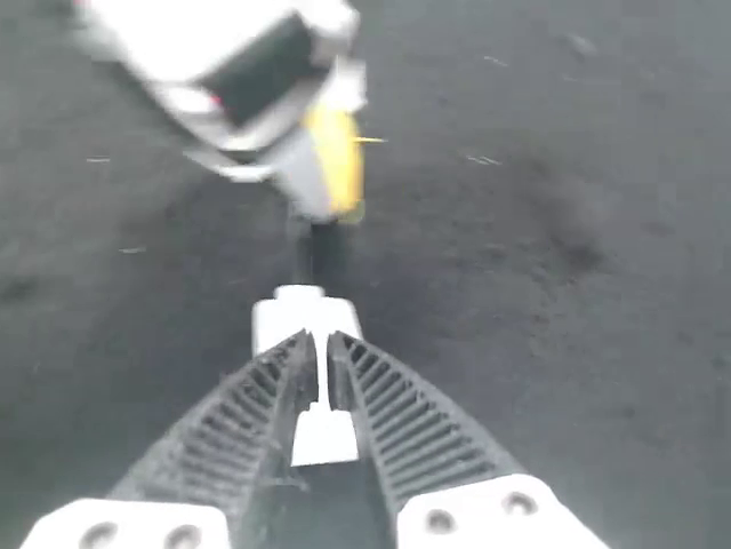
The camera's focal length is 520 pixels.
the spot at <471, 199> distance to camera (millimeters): 213
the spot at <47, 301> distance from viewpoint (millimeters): 165
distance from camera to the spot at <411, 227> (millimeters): 202
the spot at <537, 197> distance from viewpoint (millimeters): 221
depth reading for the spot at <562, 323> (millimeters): 199
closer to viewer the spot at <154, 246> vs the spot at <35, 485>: spot at <35, 485>
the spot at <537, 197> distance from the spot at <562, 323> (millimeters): 56
